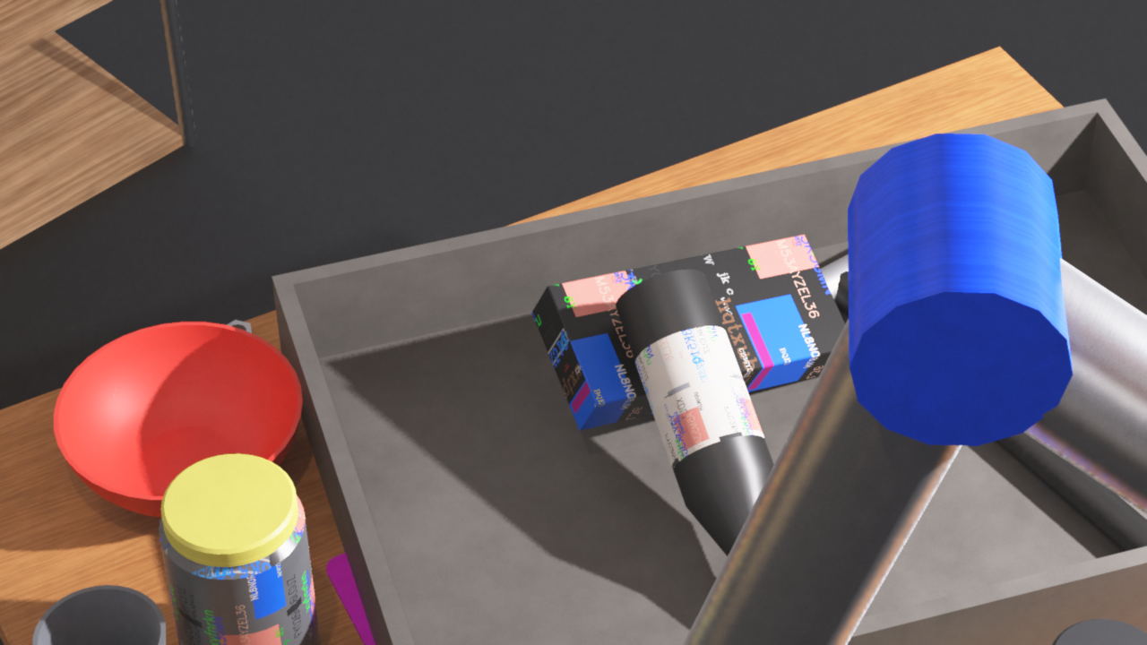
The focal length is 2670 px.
viewer distance to the box at 751,303	5.7 feet
spatial distance pixel 704,21 to the bottle at 697,399	4.9 feet
3D dist the box at 751,303 to the jar at 237,554	1.4 feet
farther one between the jar at 237,554 and the bowl at 174,408	The bowl
lens-to-bottle at 697,399 distance	5.4 feet
pixel 531,365 distance from viewpoint	5.9 feet
camera distance pixel 731,24 minus pixel 163,474	4.4 feet
